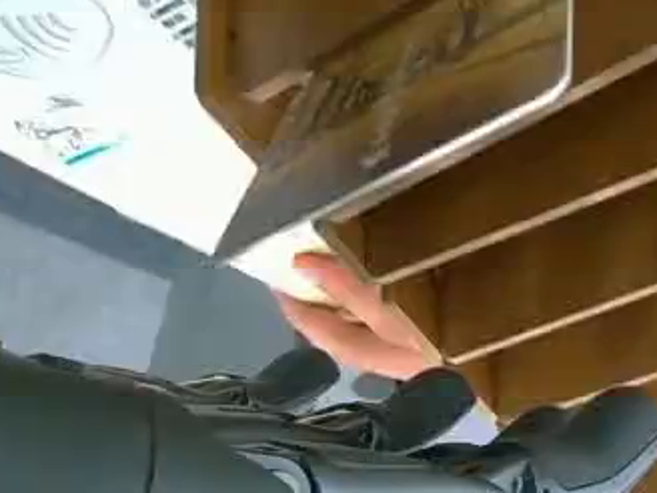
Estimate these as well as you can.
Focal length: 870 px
Depth estimate for the brownish card at 423,85, please. Reply in plain English.
=> Looks like 4.6 inches.
how far is the spot at 559,321 from the brownish card at 423,85 in real life
Reply in plain English.
=> They're about 3.6 inches apart.
How far away does the spot at 523,383 sit from the point where this was shot? Reply in plain English.
=> I'd estimate 8.5 inches.
